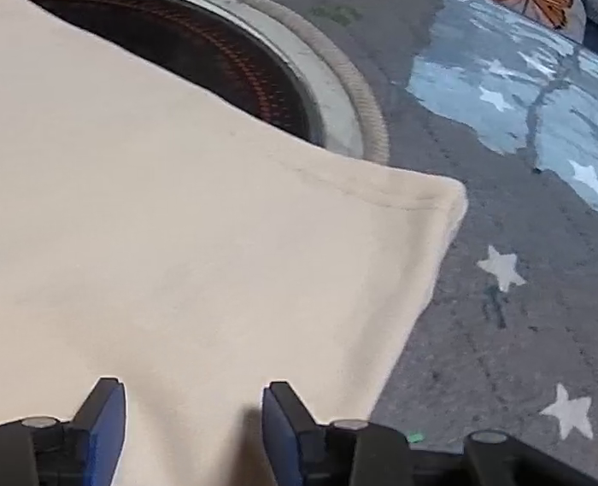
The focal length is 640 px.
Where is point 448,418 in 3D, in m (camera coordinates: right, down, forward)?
(0.051, 0.058, 0.202)

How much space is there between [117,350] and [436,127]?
213mm

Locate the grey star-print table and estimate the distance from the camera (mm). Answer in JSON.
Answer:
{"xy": [577, 318], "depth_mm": 254}

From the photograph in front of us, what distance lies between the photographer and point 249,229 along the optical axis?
22.9 cm

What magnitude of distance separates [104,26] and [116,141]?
0.355 feet

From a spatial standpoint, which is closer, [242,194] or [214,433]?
[214,433]

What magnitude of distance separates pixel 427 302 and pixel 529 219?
0.098 m

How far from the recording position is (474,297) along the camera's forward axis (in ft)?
0.802

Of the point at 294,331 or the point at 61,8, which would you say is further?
the point at 61,8

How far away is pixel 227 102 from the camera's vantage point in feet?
0.968

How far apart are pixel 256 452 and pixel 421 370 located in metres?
0.072

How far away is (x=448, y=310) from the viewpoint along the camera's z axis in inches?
9.28

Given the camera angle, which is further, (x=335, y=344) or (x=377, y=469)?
(x=335, y=344)

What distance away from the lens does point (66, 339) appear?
0.177m

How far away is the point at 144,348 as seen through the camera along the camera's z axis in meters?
0.182

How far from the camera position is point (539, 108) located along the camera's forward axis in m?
0.380

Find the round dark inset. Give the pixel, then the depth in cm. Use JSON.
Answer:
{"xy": [193, 36], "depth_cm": 32.9}

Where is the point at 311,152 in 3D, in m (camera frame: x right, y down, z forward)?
(0.006, -0.039, 0.271)

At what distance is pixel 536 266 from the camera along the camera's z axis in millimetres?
270
